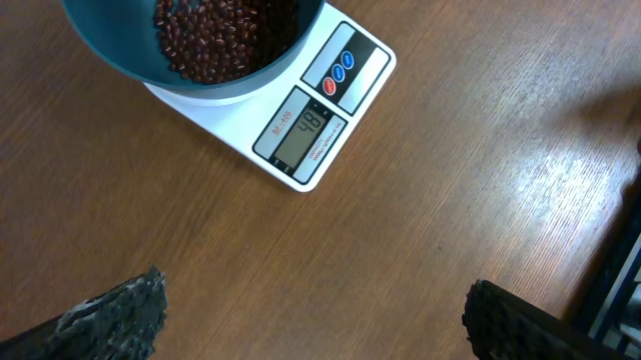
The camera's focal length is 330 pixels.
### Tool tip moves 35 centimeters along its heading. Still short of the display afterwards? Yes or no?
no

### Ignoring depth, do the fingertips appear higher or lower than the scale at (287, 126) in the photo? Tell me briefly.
In the photo, the fingertips appear lower than the scale at (287, 126).

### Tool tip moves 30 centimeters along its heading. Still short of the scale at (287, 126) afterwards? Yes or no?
no

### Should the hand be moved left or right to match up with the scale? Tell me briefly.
Looks like left.

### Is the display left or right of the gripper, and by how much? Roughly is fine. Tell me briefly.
Just about 1 centimeter to the left.

